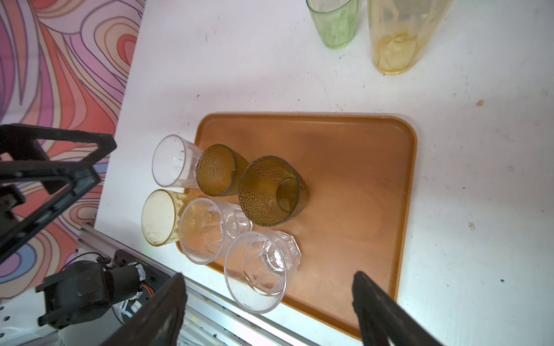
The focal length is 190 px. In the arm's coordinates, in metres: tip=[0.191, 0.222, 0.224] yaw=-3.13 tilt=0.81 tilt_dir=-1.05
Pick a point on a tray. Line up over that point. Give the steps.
Tray: pixel (351, 155)
Going straight down, the gripper lands at: (330, 239)
Error right in the image ≈ 0.037 m
Error up in the image ≈ 0.111 m
Image right, in the arm's axes = (cos(yaw), sin(yaw)) = (cos(-3.13), sin(-3.13)) = (-1.000, -0.012)
Image up, in the arm's axes = (-sin(yaw), cos(yaw)) = (0.012, -1.000)
Move = error right * image right + error up * image up = 0.037 * (-1.000, -0.012) + 0.111 * (0.012, -1.000) = (-0.036, -0.111) m
New position = tip + move = (0.191, 0.222) + (-0.036, -0.111) = (0.155, 0.111) m
Distance to move = sqrt((-0.036)^2 + (-0.111)^2) = 0.117 m
Already lined up (within 0.02 m)? 0.117 >= 0.02, so no
